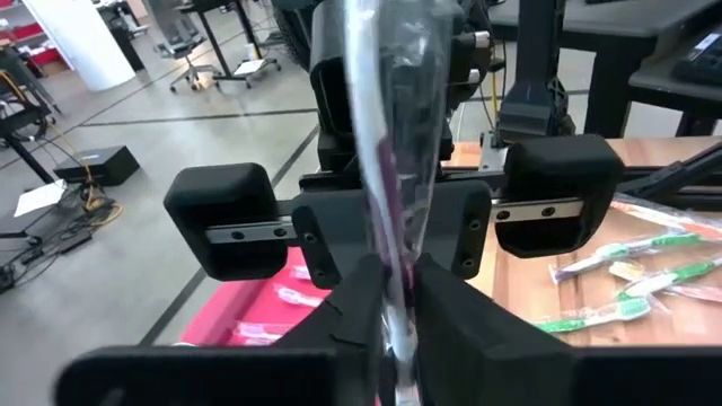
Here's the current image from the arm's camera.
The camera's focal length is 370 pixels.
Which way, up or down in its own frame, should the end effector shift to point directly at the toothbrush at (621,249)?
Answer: down
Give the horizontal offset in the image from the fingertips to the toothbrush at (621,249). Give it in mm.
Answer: right by 294 millimetres
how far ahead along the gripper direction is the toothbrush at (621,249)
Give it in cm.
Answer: ~29.1 centimetres
